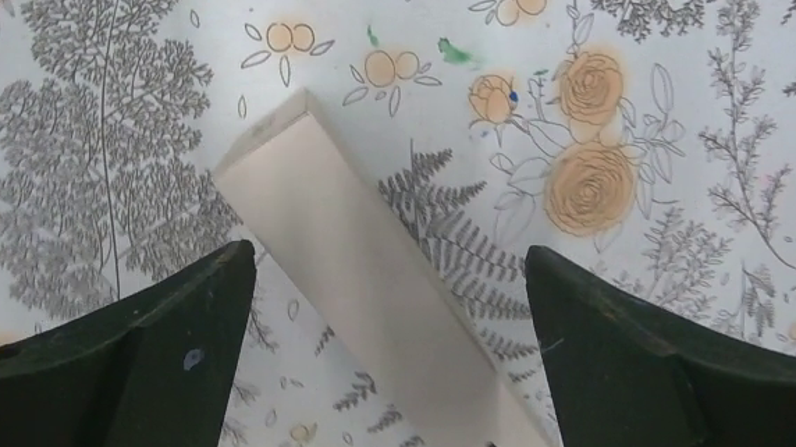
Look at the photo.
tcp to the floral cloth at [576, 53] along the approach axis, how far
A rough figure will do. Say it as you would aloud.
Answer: Nine centimetres
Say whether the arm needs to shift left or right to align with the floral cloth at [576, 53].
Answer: Right
